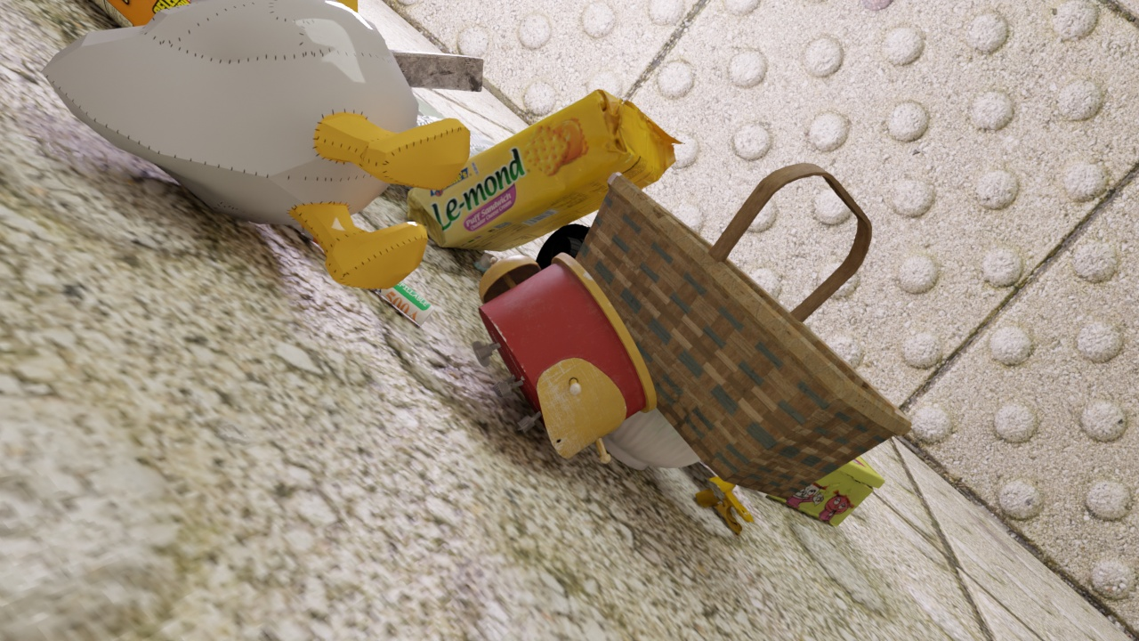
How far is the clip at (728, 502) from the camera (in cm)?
67.1
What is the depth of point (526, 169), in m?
0.75
